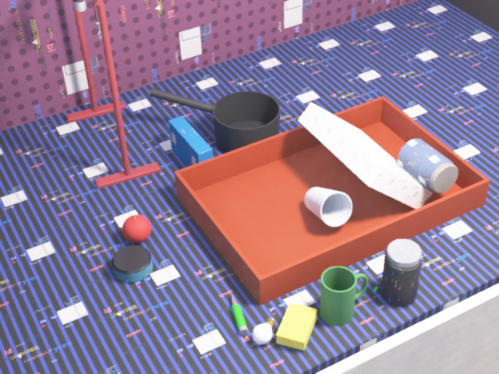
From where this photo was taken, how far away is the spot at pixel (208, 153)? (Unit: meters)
1.90 m
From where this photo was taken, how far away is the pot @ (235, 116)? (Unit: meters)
2.11 m
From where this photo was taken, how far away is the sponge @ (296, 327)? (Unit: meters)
1.55 m
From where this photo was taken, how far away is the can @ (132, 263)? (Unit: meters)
1.69 m
